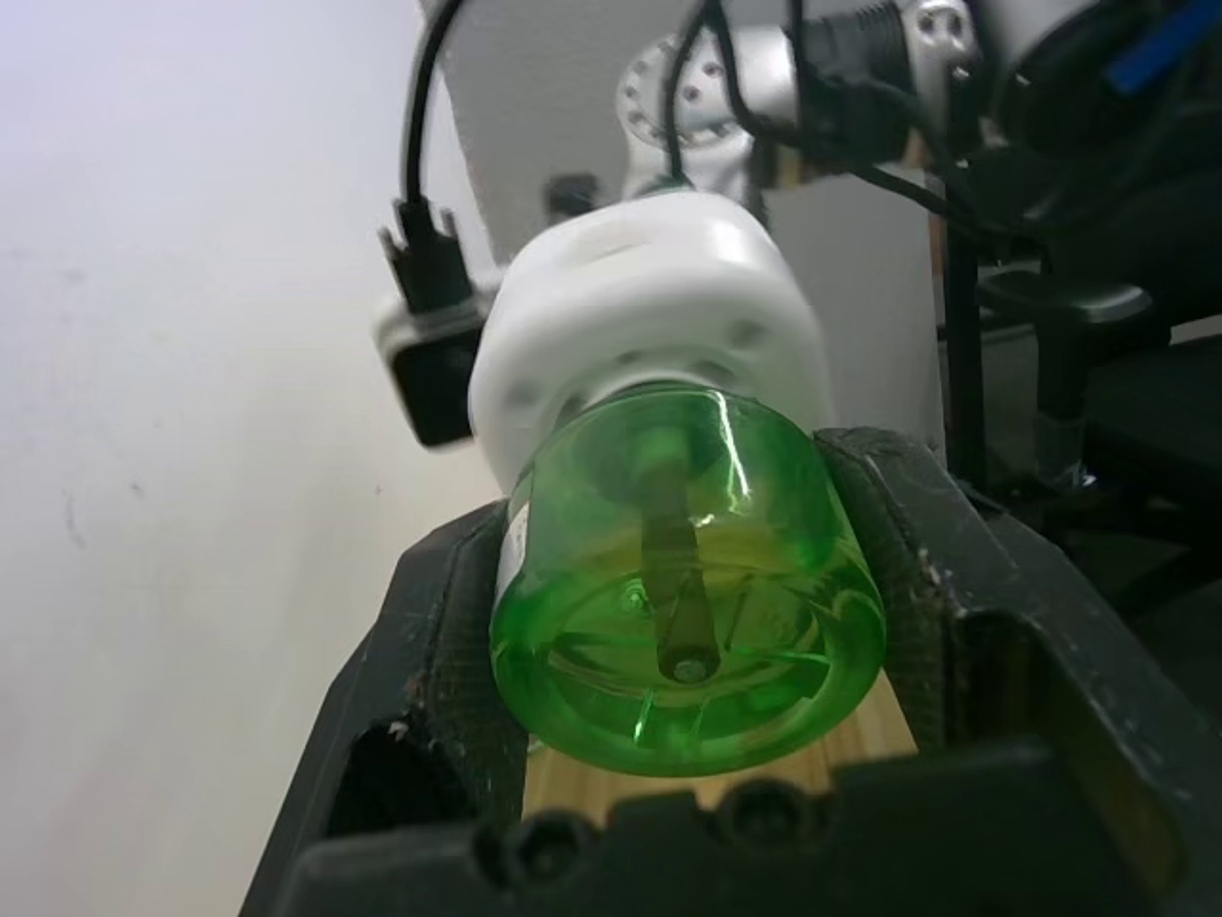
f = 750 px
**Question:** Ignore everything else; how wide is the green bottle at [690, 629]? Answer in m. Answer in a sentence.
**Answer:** The green bottle at [690, 629] measures 0.041 m across.

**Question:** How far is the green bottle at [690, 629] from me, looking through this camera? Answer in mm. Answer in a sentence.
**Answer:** From the lens, the green bottle at [690, 629] is about 81 mm away.

